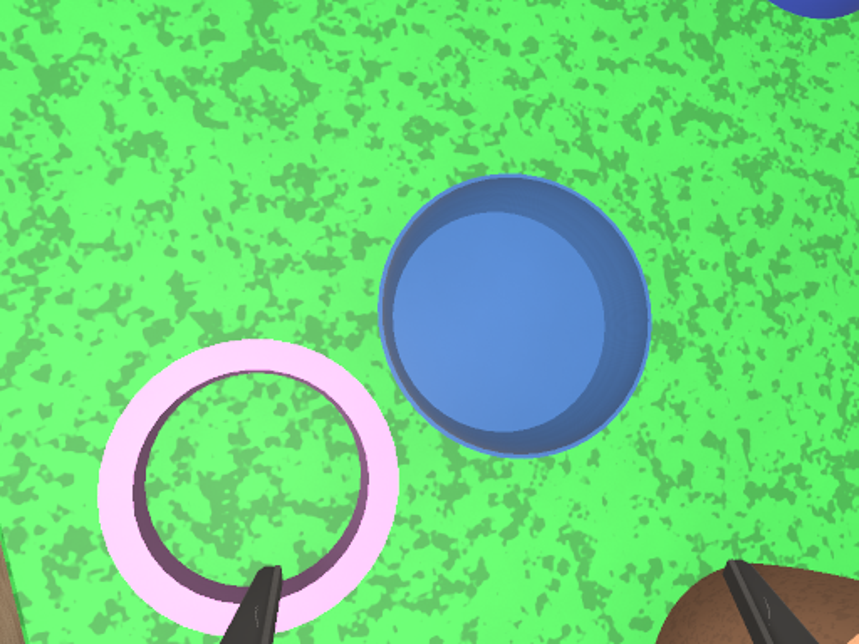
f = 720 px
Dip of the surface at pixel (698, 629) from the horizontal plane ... 85°
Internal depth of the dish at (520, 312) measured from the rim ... 2.2 cm
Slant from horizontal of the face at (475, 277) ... 0°
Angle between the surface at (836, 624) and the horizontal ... 90°
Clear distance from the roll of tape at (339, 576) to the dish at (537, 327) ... 1.0 cm
